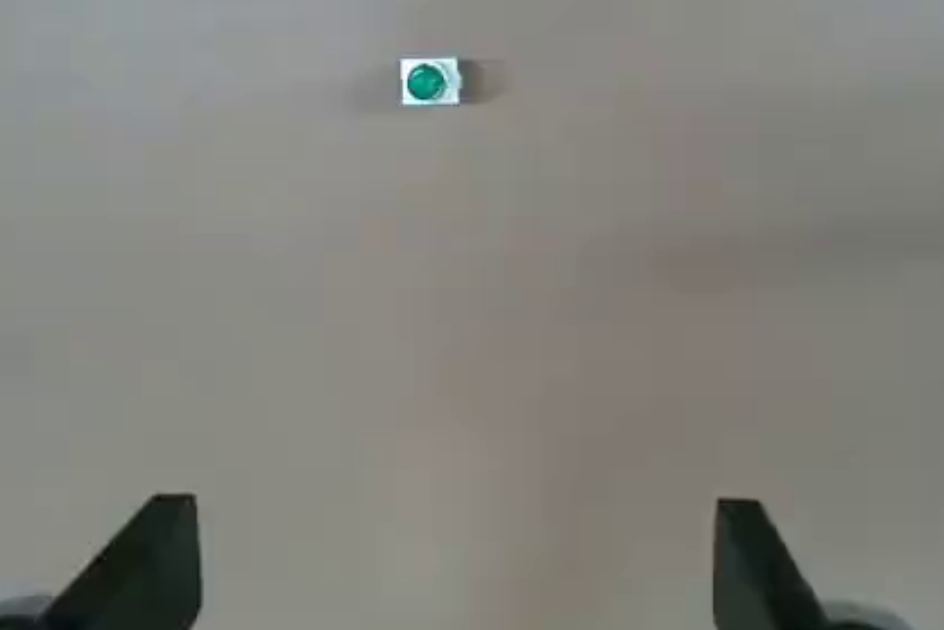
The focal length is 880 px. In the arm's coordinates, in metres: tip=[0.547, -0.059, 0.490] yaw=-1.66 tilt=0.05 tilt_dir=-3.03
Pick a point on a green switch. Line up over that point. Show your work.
Green switch: pixel (431, 82)
Going straight down, the gripper lands at: (502, 181)
Offset right in the picture ≈ -0.044 m
Offset up in the picture ≈ 0.071 m
Picture right, in the arm's axes = (cos(yaw), sin(yaw)) = (cos(-1.66), sin(-1.66)) = (-0.089, -0.996)
Picture up, in the arm's axes = (-sin(yaw), cos(yaw)) = (0.996, -0.089)
Move = offset right × picture right + offset up × picture up = -0.044 × (-0.089, -0.996) + 0.071 × (0.996, -0.089) = (0.075, 0.038) m
New position = tip + move = (0.547, -0.059) + (0.075, 0.038) = (0.622, -0.021) m
Length of the move = √(0.075² + 0.038²) = 0.084 m
Already lined up (within 0.02 m)? 0.084 ≥ 0.02, so no
